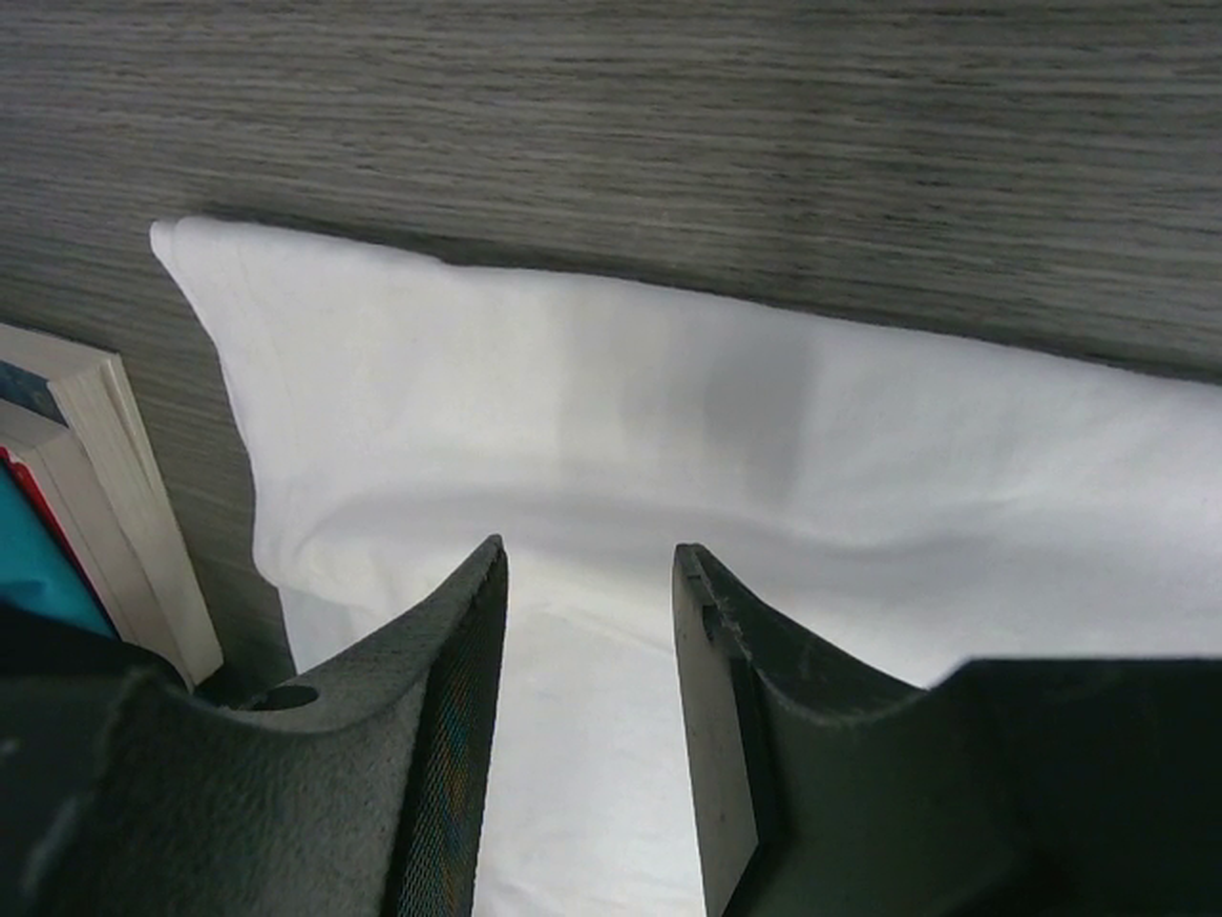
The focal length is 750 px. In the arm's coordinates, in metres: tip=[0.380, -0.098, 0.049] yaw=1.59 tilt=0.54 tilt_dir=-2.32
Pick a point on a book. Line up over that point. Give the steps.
Book: pixel (44, 457)
Where the gripper would land: (654, 474)
Gap right in the image ≈ -0.187 m
Gap up in the image ≈ -0.022 m, ignoring height (the point only appears above the landing spot because of the viewpoint)
Image right, in the arm's axes = (cos(yaw), sin(yaw)) = (cos(1.59), sin(1.59)) = (-0.019, 1.000)
Image up, in the arm's axes = (-sin(yaw), cos(yaw)) = (-1.000, -0.019)
Move = gap right × image right + gap up × image up = -0.187 × (-0.019, 1.000) + (-0.022) × (-1.000, -0.019) = (0.026, -0.187) m
Goal = tip + move = (0.380, -0.098) + (0.026, -0.187) = (0.406, -0.285) m
Length of the move = √(0.026² + (-0.187)²) = 0.189 m
Lined up to begin with (within 0.02 m)? 0.189 ≥ 0.02, so no
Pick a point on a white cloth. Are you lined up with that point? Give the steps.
White cloth: pixel (936, 497)
Where the gripper would land: (654, 474)
Gap right in the image ≈ 0.061 m
Gap up in the image ≈ 0.010 m, ignoring height (the point only appears below the landing spot because of the viewpoint)
Image right, in the arm's axes = (cos(yaw), sin(yaw)) = (cos(1.59), sin(1.59)) = (-0.019, 1.000)
Image up, in the arm's axes = (-sin(yaw), cos(yaw)) = (-1.000, -0.019)
Move = gap right × image right + gap up × image up = 0.061 × (-0.019, 1.000) + 0.010 × (-1.000, -0.019) = (-0.011, 0.061) m
Goal = tip + move = (0.380, -0.098) + (-0.011, 0.061) = (0.369, -0.037) m
Length of the move = √((-0.011)² + 0.061²) = 0.062 m
Lined up (within 0.02 m)? 0.062 ≥ 0.02, so no
